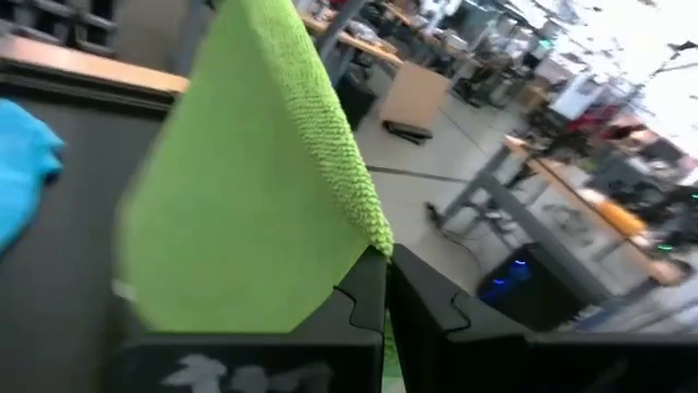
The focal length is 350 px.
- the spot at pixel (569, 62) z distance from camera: 4036 millimeters
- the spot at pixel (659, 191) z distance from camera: 2216 millimeters
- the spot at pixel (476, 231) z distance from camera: 2967 millimeters
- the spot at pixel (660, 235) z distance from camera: 2173 millimeters
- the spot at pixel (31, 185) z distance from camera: 407 millimeters
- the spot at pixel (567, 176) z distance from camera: 2274 millimeters
